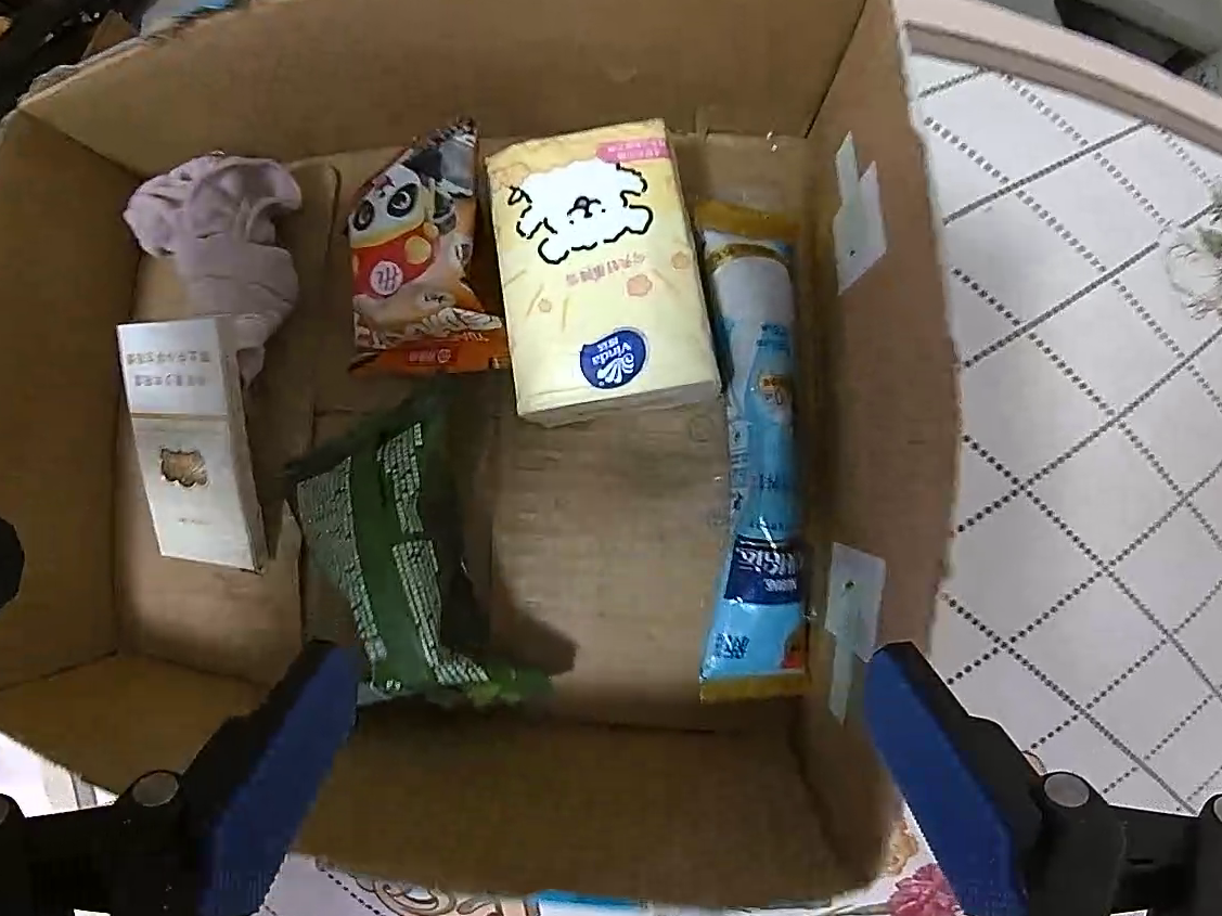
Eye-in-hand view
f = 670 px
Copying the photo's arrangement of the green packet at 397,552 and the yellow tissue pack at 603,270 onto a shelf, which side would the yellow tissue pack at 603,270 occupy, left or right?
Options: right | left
right

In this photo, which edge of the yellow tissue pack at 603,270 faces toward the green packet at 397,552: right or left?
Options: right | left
left

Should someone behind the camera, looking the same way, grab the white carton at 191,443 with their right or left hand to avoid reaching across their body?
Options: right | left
left

